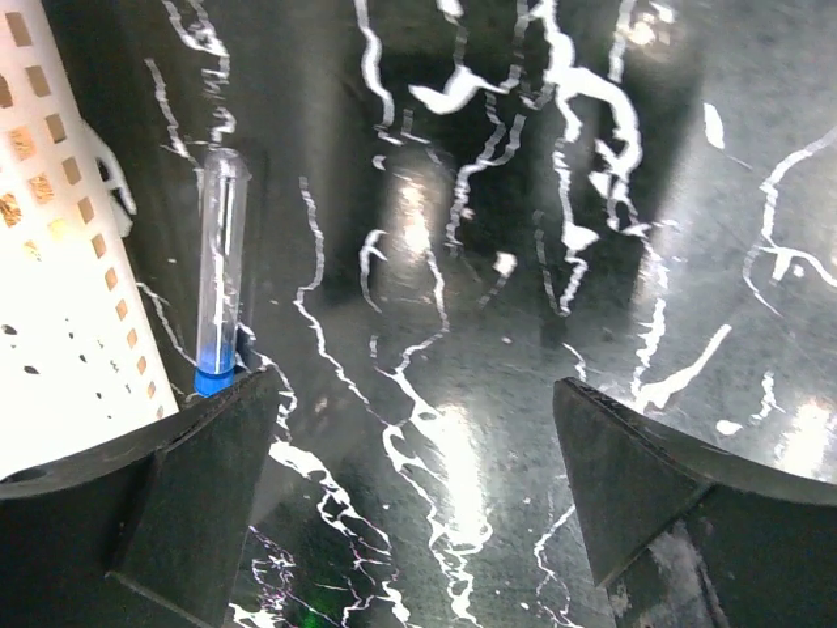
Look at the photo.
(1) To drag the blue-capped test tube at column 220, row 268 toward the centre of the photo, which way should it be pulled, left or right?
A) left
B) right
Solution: B)
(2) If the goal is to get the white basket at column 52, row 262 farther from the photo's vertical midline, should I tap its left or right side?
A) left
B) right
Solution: B)
